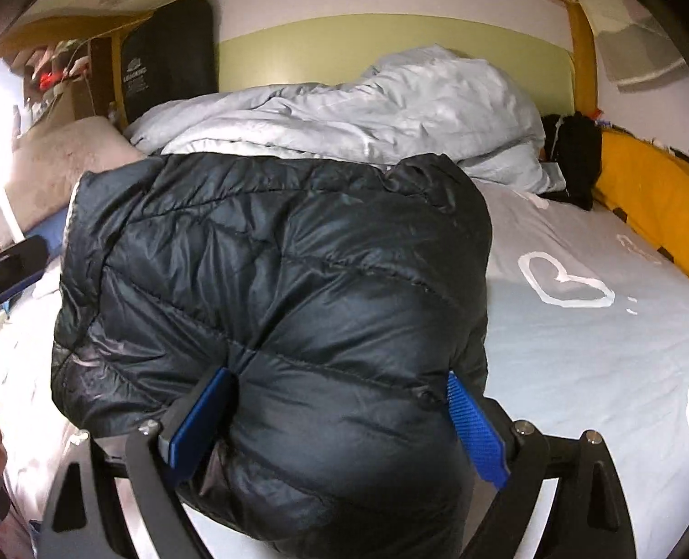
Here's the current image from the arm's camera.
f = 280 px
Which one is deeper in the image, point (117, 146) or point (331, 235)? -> point (117, 146)
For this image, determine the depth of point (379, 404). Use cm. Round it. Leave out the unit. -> 9
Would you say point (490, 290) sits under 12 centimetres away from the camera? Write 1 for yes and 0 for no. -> 0
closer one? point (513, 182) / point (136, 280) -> point (136, 280)
